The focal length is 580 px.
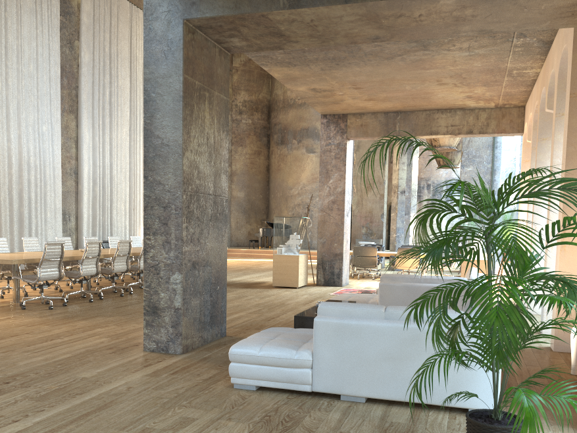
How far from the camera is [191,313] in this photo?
5901 millimetres

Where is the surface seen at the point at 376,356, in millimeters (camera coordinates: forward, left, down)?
(4172, -644, 1026)

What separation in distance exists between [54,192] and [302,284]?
8.05 meters

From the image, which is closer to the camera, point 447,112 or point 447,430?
point 447,430

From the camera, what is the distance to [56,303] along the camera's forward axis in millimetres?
9324

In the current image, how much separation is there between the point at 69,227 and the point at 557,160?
1390 centimetres

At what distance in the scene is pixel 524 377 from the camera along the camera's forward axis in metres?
5.09

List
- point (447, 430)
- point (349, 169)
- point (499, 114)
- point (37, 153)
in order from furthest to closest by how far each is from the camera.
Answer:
point (37, 153)
point (349, 169)
point (499, 114)
point (447, 430)

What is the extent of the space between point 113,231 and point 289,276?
340 inches

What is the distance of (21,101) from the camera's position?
49.6ft

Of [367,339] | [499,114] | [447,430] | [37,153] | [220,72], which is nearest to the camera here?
[447,430]

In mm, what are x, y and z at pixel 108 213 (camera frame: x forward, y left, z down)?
(18750, 5795, -83)

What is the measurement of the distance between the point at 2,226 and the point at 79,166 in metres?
3.67

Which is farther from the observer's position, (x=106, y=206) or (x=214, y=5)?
(x=106, y=206)

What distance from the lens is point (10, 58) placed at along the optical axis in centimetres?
1489

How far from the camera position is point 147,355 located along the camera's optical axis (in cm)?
565

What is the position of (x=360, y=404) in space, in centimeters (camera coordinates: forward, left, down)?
(416, -53, 139)

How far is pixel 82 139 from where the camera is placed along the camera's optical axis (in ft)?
57.6

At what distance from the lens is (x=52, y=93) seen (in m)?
16.3

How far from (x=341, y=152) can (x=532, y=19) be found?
765 cm

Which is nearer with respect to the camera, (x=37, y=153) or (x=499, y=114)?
(x=499, y=114)

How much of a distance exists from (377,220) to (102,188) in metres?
9.08

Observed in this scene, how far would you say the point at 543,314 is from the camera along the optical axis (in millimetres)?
7323
